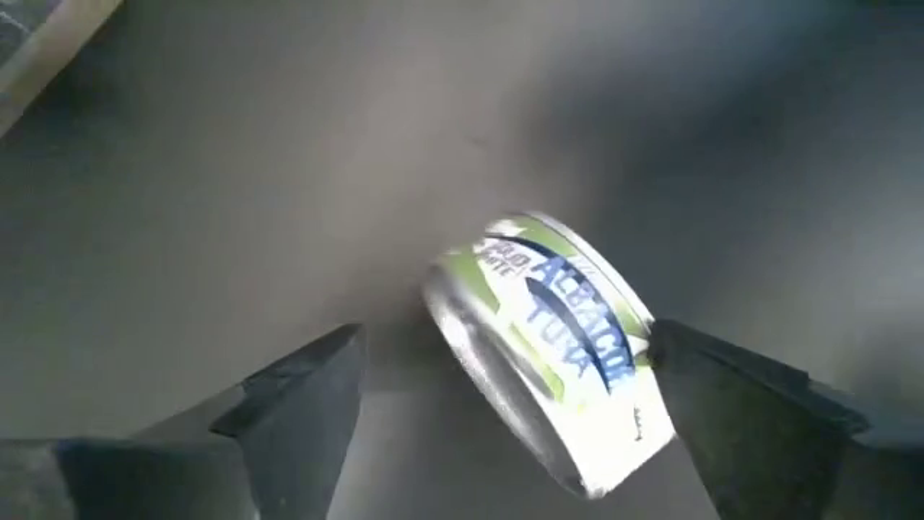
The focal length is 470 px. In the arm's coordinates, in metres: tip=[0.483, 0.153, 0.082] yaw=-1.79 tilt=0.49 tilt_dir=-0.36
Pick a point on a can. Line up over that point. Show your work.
Can: pixel (556, 347)
Going straight down, the gripper lands at: (513, 339)
Offset right in the image: about 0.008 m
Offset up in the image: about -0.001 m
Image right, in the arm's axes = (cos(yaw), sin(yaw)) = (cos(-1.79), sin(-1.79)) = (-0.217, -0.976)
Image up, in the arm's axes = (-sin(yaw), cos(yaw)) = (0.976, -0.217)
Move = offset right * image right + offset up * image up = 0.008 * (-0.217, -0.976) + (-0.001) * (0.976, -0.217) = (-0.003, -0.008) m
Goal = tip + move = (0.483, 0.153) + (-0.003, -0.008) = (0.480, 0.145) m
Length of the move = sqrt((-0.003)^2 + (-0.008)^2) = 0.009 m
Lined up already (within 0.02 m)? 0.009 < 0.02, so yes
